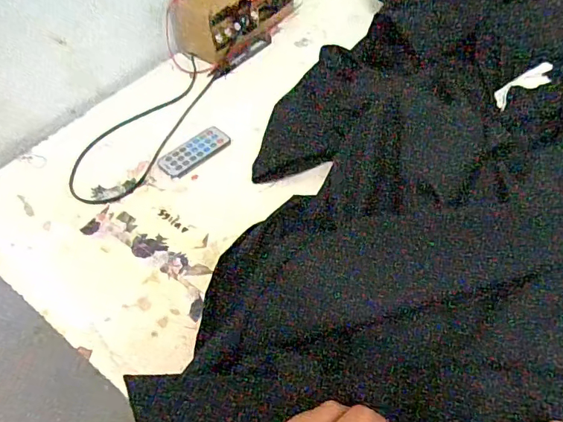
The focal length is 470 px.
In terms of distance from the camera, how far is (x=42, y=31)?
574 millimetres

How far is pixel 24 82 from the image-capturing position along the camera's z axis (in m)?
0.580

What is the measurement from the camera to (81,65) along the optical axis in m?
0.630

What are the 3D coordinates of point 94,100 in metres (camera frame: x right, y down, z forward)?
(-0.250, -0.149, 0.663)

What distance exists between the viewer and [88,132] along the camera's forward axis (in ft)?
2.035

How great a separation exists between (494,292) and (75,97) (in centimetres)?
55.7

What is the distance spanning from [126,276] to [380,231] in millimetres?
251

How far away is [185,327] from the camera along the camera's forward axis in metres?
0.439

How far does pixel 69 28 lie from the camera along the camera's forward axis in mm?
600

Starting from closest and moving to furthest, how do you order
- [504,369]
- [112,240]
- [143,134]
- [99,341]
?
[504,369] < [99,341] < [112,240] < [143,134]

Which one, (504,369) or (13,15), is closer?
(504,369)

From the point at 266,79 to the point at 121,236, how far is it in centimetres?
29.5

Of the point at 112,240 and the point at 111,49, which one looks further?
the point at 111,49

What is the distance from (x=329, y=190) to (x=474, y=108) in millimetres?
177

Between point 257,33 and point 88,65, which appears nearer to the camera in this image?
point 88,65

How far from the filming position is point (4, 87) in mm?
561

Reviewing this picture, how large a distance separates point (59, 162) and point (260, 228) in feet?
0.962

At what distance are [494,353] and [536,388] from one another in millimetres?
38

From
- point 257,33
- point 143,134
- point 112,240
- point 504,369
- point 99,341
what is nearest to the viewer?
point 504,369

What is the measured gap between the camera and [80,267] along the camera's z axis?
1.620 feet

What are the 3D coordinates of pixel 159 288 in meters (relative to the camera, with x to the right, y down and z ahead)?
(-0.116, 0.075, 0.467)

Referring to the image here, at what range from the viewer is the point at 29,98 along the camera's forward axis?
1.944 ft

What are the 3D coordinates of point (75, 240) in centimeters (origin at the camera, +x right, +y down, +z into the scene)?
(-21.5, 3.2, 51.8)
